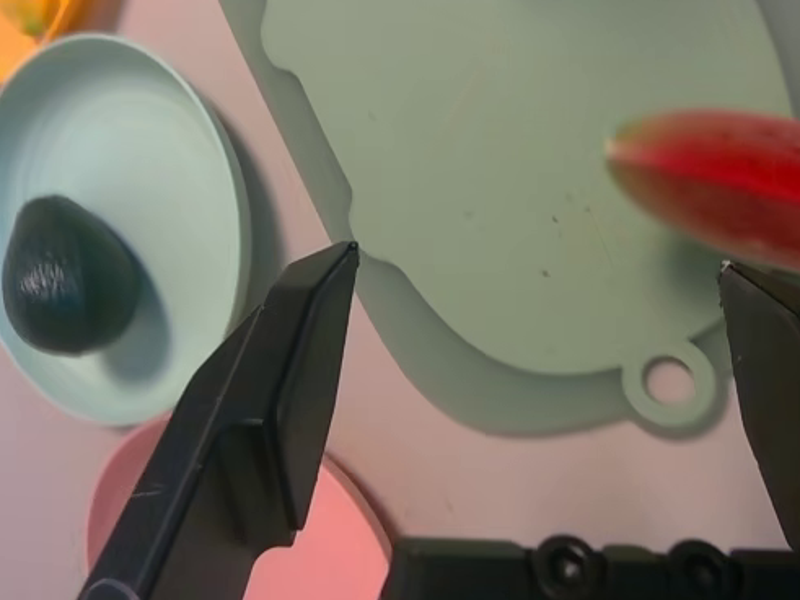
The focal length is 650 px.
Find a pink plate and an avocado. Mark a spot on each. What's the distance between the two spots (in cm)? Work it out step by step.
Pink plate: pixel (325, 581), depth ~ 30.6 cm
Avocado: pixel (70, 279), depth ~ 29.6 cm
Offset across the image ~ 18.5 cm
Depth offset = 30.6 - 29.6 = 1.0 cm
Straight-line distance = sqrt(offset across the image**2 + depth offset**2) = sqrt(18.5**2 + 1.0**2) = 18.5 cm
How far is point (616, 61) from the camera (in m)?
0.25
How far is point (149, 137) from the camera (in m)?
0.33
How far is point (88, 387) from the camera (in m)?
0.35
